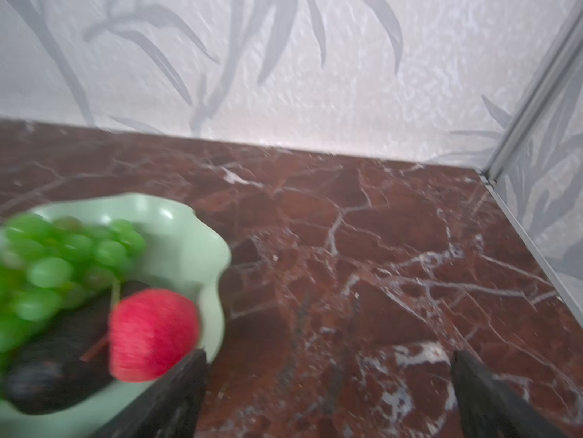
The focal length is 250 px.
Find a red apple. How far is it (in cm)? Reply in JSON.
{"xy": [155, 323], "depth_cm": 16.2}
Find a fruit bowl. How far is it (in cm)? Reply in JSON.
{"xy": [184, 262], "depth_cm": 24.0}
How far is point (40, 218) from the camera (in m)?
0.182
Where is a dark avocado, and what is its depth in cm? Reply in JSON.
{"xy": [58, 368], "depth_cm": 15.9}
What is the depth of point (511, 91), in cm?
42.9
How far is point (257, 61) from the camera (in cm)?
41.4
